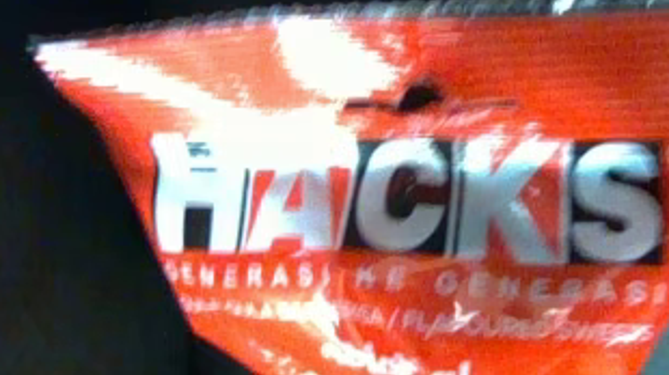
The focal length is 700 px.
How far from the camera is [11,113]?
0.430 feet

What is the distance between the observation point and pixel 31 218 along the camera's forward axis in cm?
13.6

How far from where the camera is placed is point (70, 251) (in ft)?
0.47

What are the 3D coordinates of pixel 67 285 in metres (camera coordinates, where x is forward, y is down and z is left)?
(0.144, 0.019, 0.049)

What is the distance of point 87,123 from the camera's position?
0.479ft

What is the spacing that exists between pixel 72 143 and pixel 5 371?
1.67 inches

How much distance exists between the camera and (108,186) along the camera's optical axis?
152mm

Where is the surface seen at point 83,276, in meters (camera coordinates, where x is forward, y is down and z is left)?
(0.148, 0.018, 0.048)

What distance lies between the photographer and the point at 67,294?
144 mm

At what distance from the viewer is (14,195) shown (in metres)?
0.13

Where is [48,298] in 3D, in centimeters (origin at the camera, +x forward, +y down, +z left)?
(14.0, 2.1, 5.1)

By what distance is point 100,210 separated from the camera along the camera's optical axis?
151 mm

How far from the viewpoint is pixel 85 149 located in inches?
5.74

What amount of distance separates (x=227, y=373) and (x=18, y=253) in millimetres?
61
